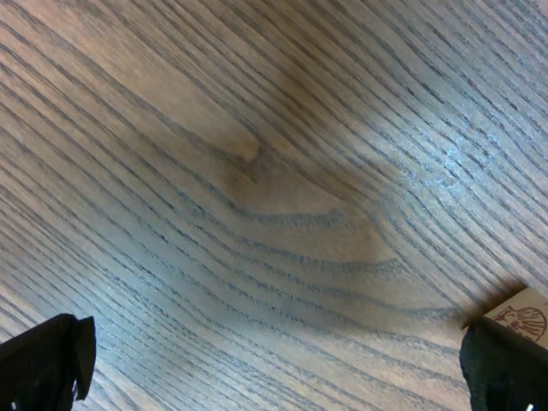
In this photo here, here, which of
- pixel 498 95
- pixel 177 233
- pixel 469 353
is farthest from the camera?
pixel 177 233

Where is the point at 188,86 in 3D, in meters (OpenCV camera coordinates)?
(-0.031, -0.043, 0.134)

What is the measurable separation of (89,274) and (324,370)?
108 millimetres

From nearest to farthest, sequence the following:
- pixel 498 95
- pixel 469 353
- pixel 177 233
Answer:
pixel 469 353, pixel 498 95, pixel 177 233

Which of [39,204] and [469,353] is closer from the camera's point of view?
[469,353]

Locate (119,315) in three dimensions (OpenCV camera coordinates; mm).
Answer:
(-67, 48, 159)

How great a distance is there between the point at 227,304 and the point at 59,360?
77 mm

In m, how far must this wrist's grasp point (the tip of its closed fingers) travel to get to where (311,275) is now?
0.06

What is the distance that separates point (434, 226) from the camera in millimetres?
139

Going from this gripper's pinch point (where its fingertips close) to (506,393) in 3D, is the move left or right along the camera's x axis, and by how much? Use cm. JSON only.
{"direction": "right", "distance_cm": 5.3}

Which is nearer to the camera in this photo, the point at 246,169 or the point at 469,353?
the point at 469,353

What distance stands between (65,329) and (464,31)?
0.480 feet

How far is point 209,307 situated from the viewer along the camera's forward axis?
155 millimetres

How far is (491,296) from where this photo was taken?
0.472 ft

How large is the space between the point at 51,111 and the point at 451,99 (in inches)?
5.81

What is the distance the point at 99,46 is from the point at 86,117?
2.7 cm

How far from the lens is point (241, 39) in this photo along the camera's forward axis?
129mm

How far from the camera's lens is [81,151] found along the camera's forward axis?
143mm

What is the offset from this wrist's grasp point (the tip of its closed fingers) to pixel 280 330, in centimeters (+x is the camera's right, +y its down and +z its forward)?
(0.6, 1.8, 5.9)

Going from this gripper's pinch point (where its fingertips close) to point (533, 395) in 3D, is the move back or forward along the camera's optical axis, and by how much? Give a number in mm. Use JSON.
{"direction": "back", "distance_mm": 25}

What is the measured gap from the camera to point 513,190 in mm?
134

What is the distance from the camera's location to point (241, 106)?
135 millimetres

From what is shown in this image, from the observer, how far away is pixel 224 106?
5.32 inches

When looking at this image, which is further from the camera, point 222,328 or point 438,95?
point 222,328

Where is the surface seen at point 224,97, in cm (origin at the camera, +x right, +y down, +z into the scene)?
(-1.8, -3.9, 13.4)

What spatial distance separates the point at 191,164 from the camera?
0.463 ft
